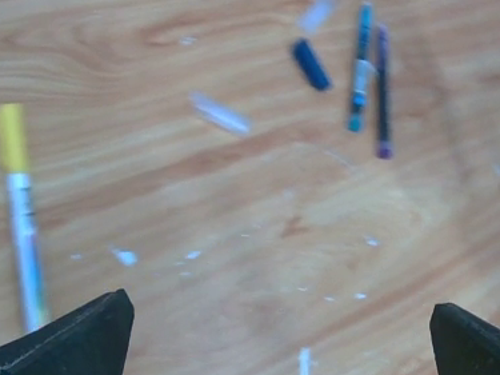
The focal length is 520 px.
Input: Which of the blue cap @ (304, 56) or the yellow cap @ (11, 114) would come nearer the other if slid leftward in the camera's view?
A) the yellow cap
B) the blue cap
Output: B
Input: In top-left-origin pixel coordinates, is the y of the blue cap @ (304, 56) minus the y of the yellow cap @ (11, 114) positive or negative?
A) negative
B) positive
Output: A
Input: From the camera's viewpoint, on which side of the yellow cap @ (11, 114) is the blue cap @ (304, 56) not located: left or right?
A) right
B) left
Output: B
